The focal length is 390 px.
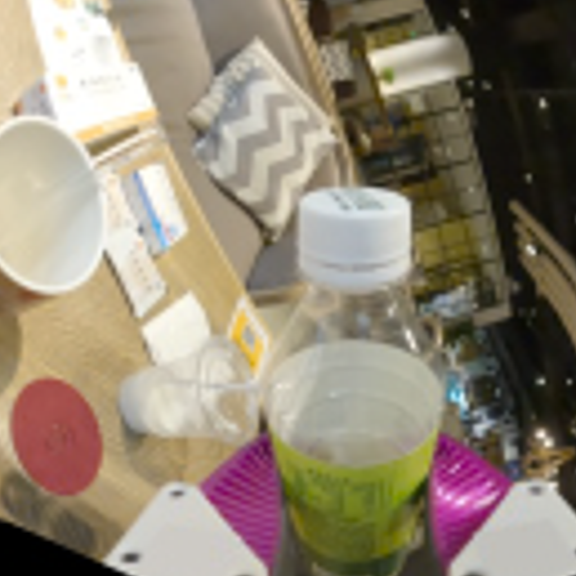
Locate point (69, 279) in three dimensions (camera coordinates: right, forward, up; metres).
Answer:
(-0.110, 0.172, 0.004)

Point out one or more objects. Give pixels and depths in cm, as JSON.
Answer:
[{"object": "round red coaster", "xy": [55, 435], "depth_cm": 24.1}, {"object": "light sofa", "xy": [176, 60], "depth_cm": 97.0}, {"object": "cup", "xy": [37, 207], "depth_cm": 18.8}]

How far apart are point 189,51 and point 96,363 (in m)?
1.093

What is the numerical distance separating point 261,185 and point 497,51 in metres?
4.774

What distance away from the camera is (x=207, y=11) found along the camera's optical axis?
1098 millimetres

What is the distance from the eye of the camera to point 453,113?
5307 mm

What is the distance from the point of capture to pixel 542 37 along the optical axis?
2734 millimetres

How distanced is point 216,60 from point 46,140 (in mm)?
1263

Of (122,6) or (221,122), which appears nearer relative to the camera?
(122,6)

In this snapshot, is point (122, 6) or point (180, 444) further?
point (122, 6)

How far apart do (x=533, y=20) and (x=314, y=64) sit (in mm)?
3427

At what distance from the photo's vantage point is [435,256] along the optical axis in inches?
252.81

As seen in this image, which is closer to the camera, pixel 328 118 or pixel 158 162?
pixel 158 162

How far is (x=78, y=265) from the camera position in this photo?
18.0cm

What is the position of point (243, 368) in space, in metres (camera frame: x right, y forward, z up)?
(-0.041, 0.338, -0.070)

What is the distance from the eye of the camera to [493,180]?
16.896 feet

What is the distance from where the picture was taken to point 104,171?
1.204 ft

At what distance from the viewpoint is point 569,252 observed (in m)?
3.694
